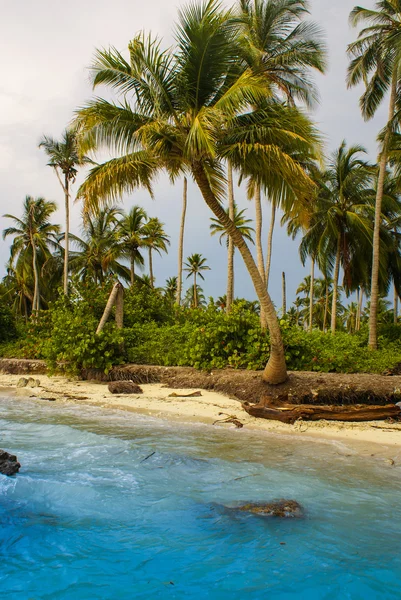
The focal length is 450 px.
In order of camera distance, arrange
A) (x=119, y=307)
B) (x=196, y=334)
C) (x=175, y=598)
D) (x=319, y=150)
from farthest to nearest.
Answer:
(x=119, y=307) → (x=196, y=334) → (x=319, y=150) → (x=175, y=598)

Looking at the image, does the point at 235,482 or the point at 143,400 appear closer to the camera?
the point at 235,482

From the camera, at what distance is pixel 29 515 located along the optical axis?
5.14 m

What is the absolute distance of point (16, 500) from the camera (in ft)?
18.1

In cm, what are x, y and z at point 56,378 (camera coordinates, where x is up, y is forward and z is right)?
(-256, 1470, -470)

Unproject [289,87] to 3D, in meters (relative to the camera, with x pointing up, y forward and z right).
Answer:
(8.14, 17.27, 3.41)

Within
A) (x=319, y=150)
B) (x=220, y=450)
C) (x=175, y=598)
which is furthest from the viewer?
(x=319, y=150)

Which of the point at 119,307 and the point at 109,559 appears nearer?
the point at 109,559

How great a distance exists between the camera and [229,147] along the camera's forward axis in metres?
9.88

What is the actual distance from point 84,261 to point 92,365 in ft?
72.5

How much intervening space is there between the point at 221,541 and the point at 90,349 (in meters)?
9.48

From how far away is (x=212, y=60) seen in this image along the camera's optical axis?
9883mm

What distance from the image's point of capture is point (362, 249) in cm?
2286

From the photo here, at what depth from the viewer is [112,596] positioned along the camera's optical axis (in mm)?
3697

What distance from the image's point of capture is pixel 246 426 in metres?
8.65

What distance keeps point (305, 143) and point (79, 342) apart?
323 inches

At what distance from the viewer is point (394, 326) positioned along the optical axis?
2066 centimetres

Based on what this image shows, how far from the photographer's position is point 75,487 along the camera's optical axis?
19.3ft

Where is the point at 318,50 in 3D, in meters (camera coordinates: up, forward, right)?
(9.24, 16.69, 4.37)

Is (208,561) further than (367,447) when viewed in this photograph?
No

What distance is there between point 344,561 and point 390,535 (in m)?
0.71

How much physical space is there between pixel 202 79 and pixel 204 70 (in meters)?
0.18

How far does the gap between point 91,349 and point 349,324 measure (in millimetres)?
46781
